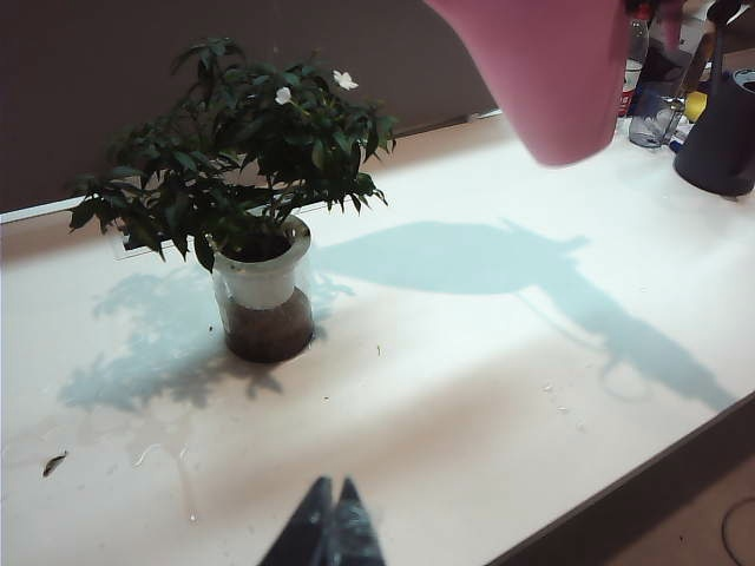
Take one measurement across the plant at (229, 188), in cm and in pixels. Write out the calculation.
True span ≈ 16.8 cm
Opposite edges: (206, 268), (267, 64)
Span in pixels = √((267 - 206)² + (268 - 64)²) = 213 px
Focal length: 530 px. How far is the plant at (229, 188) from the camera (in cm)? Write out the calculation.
Distance = focal length × true span / span in pixels = 530 × 16.8 / 213 = 41.8 cm
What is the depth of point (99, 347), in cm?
60.9
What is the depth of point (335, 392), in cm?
57.6
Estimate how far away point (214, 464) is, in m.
0.508
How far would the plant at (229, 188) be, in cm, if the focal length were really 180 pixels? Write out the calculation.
Distance = focal length × true span / span in pixels = 180 × 16.8 / 213 = 14.2 cm
